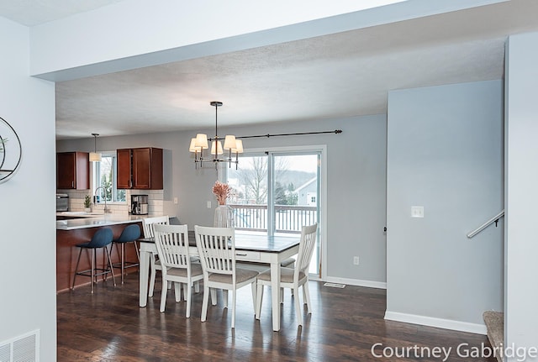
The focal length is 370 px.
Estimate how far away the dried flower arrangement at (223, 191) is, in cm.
444.9
